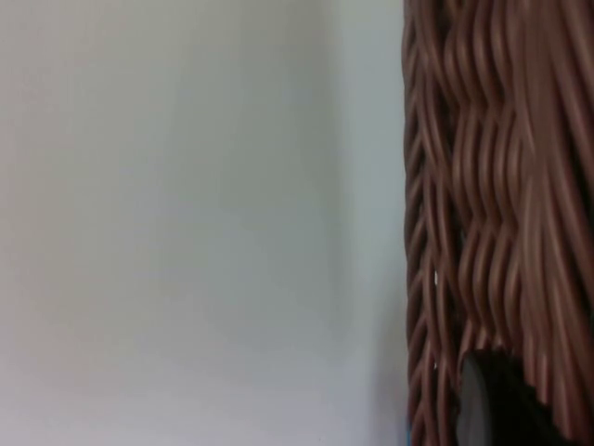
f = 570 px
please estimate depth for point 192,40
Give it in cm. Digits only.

32.1

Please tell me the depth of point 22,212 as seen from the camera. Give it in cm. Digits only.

28.0

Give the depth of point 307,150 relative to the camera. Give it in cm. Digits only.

36.1

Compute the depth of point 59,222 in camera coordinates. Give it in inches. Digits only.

11.3

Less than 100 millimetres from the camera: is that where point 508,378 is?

no

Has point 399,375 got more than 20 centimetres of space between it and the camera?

yes

